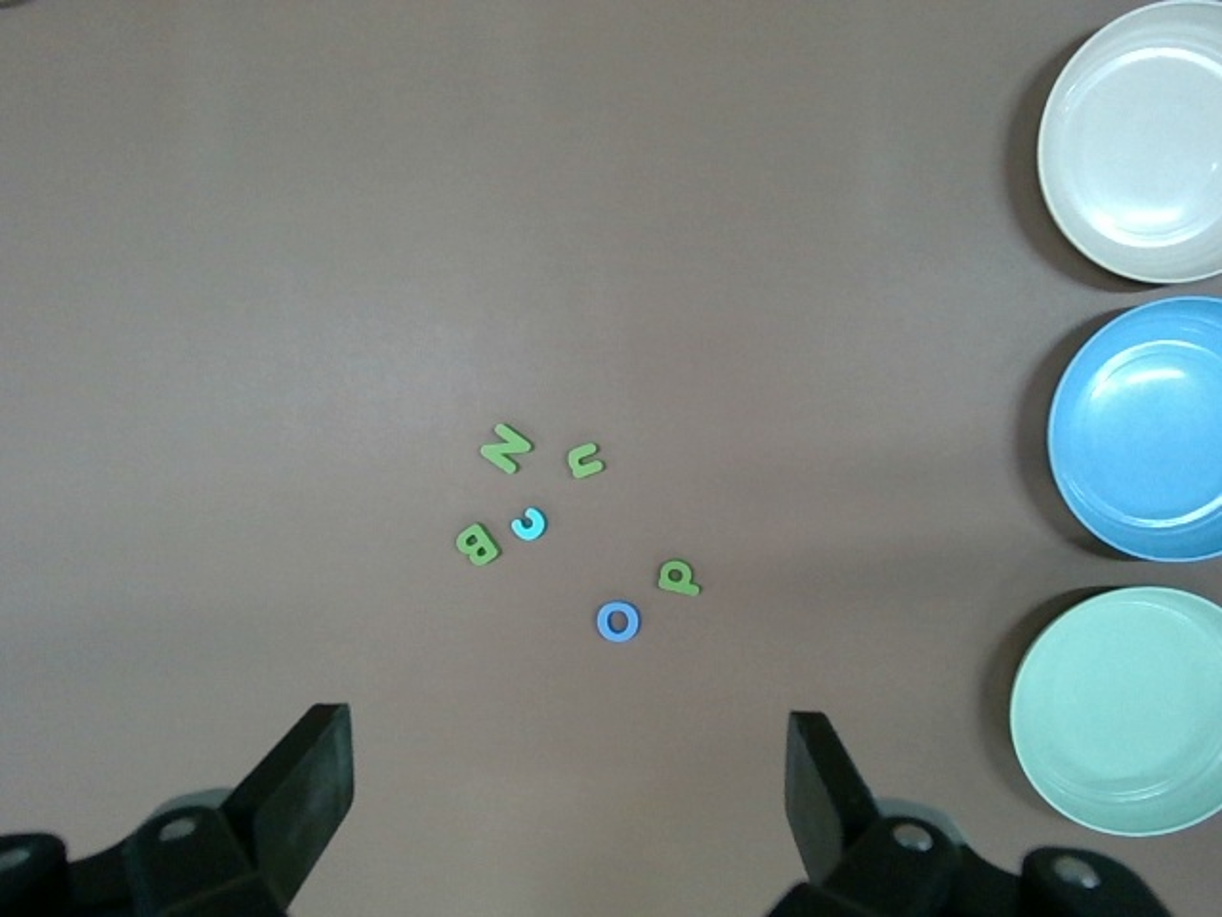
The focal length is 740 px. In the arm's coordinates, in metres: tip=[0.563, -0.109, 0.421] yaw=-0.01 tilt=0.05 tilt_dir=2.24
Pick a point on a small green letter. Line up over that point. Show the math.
Small green letter: pixel (472, 543)
Where the gripper would land: (622, 519)
Gap right in the image ≈ -0.121 m
Gap up in the image ≈ -0.017 m
Image right, in the arm's axes = (cos(yaw), sin(yaw)) = (cos(-0.01), sin(-0.01)) = (1.000, -0.010)
Image up, in the arm's axes = (-sin(yaw), cos(yaw)) = (0.010, 1.000)
Move = gap right × image right + gap up × image up = -0.121 × (1.000, -0.010) + (-0.017) × (0.010, 1.000) = (-0.121, -0.016) m
New position = tip + move = (0.563, -0.109) + (-0.121, -0.016) = (0.442, -0.125) m
Length of the move = √((-0.121)² + (-0.016)²) = 0.122 m
Lined up to begin with (within 0.02 m)? 0.122 ≥ 0.02, so no
